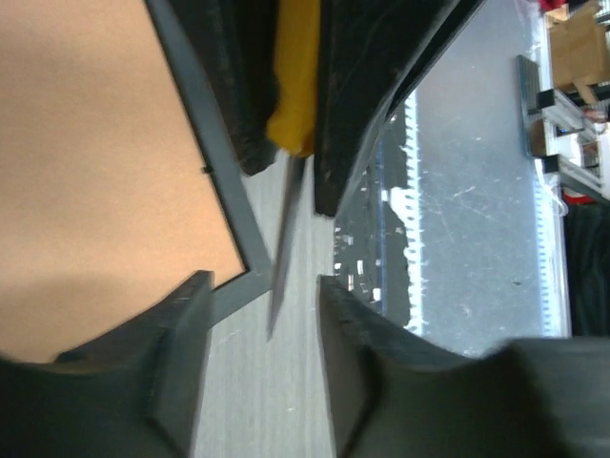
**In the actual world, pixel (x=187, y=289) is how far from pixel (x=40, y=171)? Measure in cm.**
12.0 cm.

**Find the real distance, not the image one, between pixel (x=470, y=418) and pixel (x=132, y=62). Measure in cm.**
24.4 cm.

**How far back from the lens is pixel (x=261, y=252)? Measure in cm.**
26.9 cm.

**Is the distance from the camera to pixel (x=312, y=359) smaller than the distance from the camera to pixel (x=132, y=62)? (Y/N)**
N.

